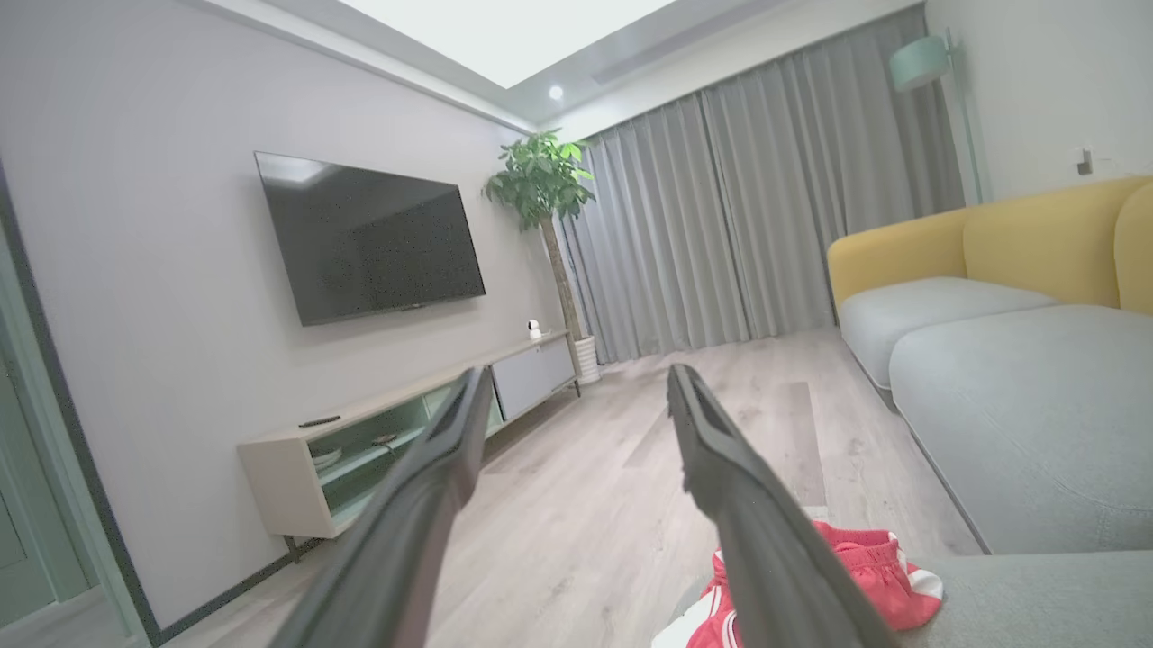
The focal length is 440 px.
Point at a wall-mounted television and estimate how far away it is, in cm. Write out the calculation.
Position in the image: (370, 239)
Opposite edges: (359, 168), (385, 312)
Size in pixels = sqrt((385 - 359)**2 + (312 - 168)**2) = 146 px
Real size ~ 72.5 cm
Depth = focal length * real size / size in pixels = 440 * 72.5 / 146 = 218.5 cm
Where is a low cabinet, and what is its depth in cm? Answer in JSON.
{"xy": [298, 467], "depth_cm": 147.2}
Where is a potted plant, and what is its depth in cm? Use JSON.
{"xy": [541, 180], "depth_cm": 318.3}
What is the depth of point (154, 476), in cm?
135.8
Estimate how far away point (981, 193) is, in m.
2.658
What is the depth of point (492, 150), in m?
3.335
